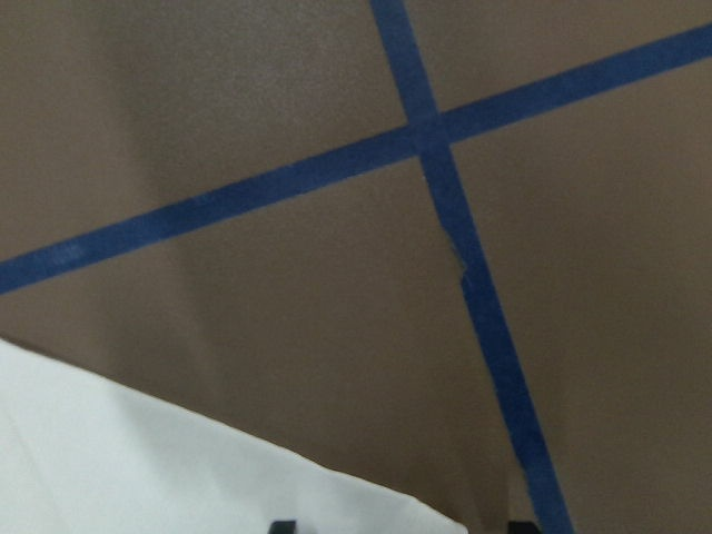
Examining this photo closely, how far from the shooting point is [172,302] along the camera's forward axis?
0.165 metres

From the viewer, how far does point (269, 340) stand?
0.165 m

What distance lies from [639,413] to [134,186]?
0.176 m

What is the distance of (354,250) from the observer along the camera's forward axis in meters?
0.163

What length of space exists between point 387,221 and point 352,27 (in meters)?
0.063

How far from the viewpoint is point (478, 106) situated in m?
0.161

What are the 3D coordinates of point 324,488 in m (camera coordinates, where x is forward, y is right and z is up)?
(0.162, -0.010, -0.070)

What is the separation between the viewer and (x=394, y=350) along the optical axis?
164mm

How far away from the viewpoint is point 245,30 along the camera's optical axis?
16.4 centimetres

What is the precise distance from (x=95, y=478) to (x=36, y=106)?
0.122 meters

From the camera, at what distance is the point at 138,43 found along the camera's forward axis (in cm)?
16.5

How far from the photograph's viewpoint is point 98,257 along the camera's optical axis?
0.166 meters

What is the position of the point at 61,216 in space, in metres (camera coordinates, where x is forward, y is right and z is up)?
(0.166, -0.095, 0.016)

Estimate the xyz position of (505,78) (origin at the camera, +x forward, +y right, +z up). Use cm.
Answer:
(16.2, 4.7, 5.9)

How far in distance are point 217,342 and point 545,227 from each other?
0.110 meters

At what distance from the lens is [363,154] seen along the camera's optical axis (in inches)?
6.41

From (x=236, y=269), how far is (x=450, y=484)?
0.316ft

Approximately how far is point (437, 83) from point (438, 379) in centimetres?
9.4
